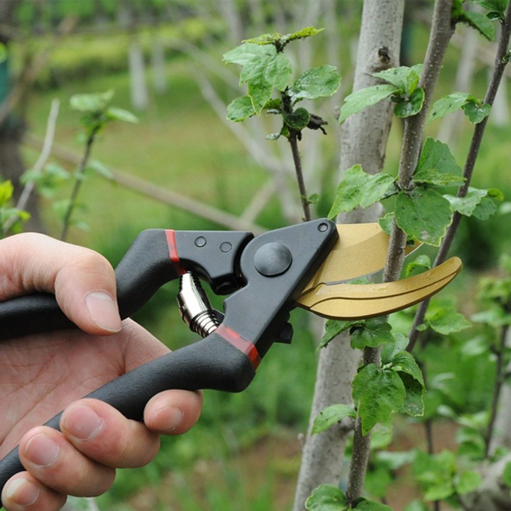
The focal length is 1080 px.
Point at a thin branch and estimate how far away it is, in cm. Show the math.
Position in the image: (154, 190)
Edge pixels: (23, 139), (264, 231)
Size in pixels = √((264 - 23)² + (231 - 139)²) = 258 px
Actual size ≈ 45.0 cm
Distance = focal length × actual size / size in pixels = 1080 × 45.0 / 258 = 188.4 cm
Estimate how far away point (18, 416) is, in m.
1.166
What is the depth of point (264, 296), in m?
1.060
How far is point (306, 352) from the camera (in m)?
2.014
